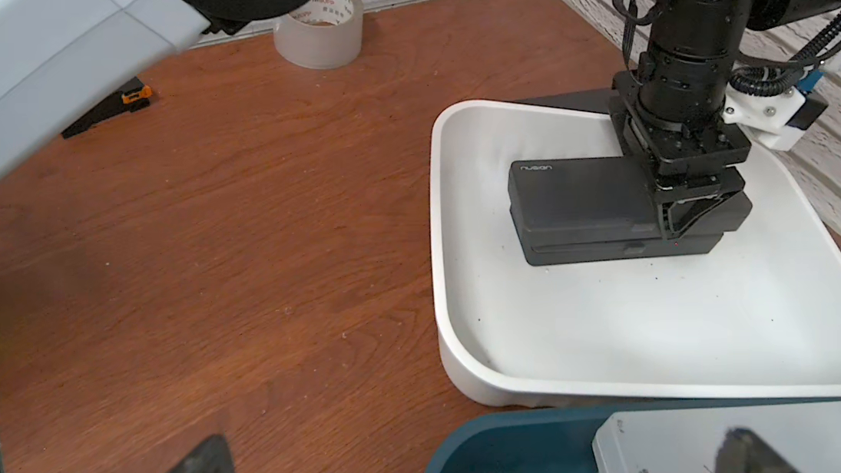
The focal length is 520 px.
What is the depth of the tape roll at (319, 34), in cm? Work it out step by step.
Actual span ≈ 8.9 cm
Edge pixels: (276, 28), (362, 28)
Span in the image = 362 − 276 = 86 px
Distance from the camera = focal length × actual span ÷ span in the image = 520 × 8.9 ÷ 86 = 53.8 cm
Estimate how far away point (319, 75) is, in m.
0.561
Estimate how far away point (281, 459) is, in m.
0.320
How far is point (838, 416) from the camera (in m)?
0.313
